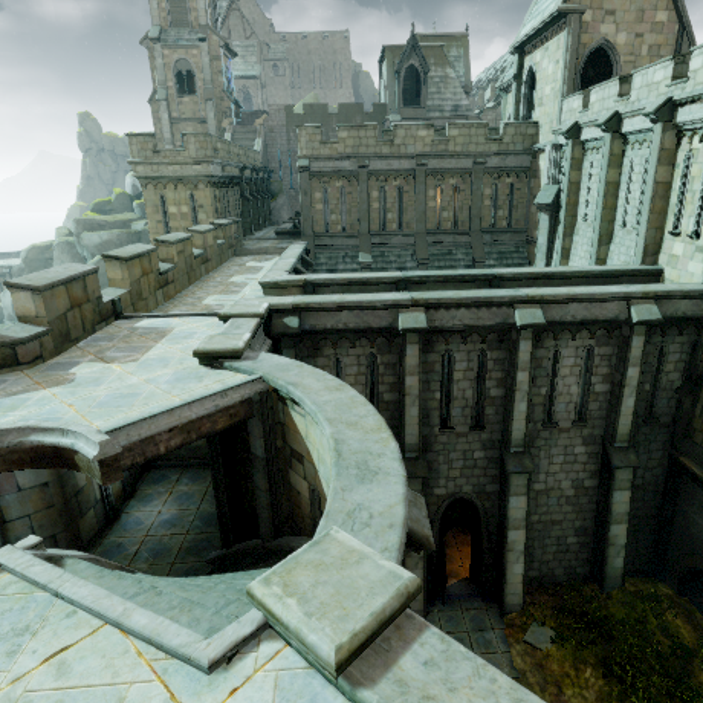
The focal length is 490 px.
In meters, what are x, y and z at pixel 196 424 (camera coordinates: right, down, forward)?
(-2.40, 1.13, 7.74)

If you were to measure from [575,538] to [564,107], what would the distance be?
63.6 feet

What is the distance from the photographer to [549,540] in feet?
52.3

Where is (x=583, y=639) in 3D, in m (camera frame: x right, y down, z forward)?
(6.81, 8.44, 14.09)

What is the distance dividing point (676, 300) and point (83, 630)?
15156 mm

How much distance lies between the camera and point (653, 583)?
1585 centimetres

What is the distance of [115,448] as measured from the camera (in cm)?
679

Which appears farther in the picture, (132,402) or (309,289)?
(309,289)

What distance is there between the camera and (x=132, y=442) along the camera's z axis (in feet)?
23.0

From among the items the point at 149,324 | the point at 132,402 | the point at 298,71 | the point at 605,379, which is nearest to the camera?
the point at 132,402

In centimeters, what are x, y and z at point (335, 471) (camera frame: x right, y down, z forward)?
(-17, 136, 556)

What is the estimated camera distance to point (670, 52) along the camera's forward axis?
2268 centimetres

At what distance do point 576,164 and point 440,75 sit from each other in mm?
25980

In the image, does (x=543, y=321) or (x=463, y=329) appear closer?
(x=543, y=321)

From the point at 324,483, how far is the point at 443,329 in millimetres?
7260

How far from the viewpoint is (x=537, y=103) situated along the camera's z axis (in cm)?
2612

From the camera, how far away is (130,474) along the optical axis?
13326 millimetres

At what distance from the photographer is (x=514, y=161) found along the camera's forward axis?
26656 millimetres

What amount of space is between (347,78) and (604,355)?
75.5 m

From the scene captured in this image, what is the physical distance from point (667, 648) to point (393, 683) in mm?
15049

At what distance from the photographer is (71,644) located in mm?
3774

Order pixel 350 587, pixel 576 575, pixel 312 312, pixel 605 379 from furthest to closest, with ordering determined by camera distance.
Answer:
pixel 576 575 → pixel 605 379 → pixel 312 312 → pixel 350 587

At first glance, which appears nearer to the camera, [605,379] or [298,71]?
[605,379]
